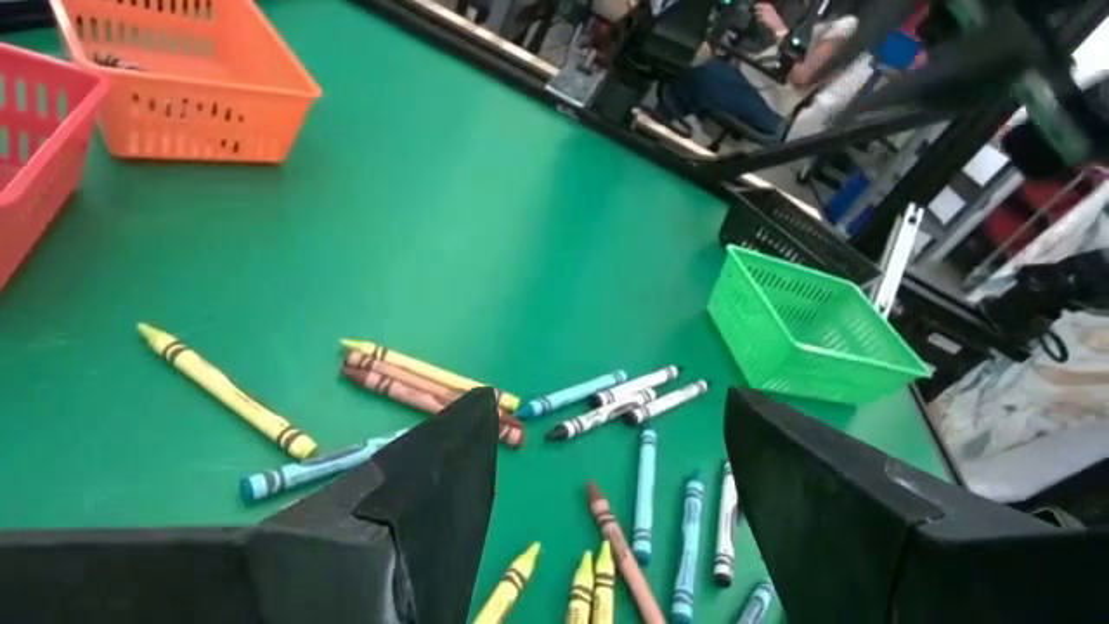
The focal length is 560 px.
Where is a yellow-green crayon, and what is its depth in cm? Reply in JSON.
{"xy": [290, 439], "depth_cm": 21.5}
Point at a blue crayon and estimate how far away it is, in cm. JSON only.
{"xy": [576, 392], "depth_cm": 30.7}
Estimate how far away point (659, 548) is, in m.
0.264
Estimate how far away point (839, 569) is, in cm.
7.0
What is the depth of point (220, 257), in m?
0.272
